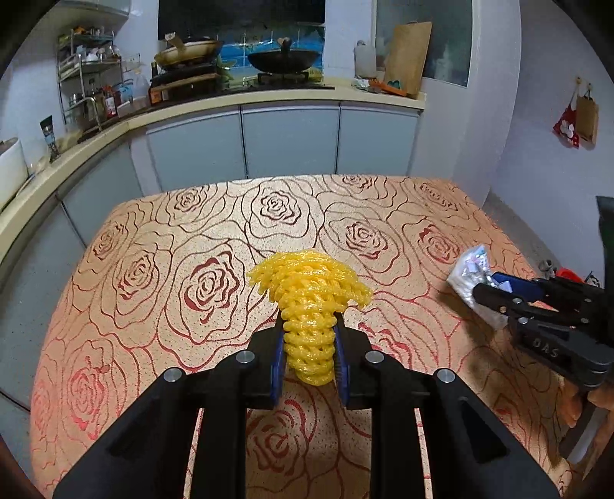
Would you say the surface at (140, 308) is behind the surface at (424, 134), depth-wise, from the camera's view?
a: No b: Yes
Answer: a
How far into the scene is the surface at (390, 314), counting from the camera?
a: 10.7 cm b: 19.1 cm
Answer: b
Which has the larger distance to the camera, the surface at (103, 265) or the surface at (480, 136)?
a: the surface at (480, 136) b: the surface at (103, 265)
Answer: a
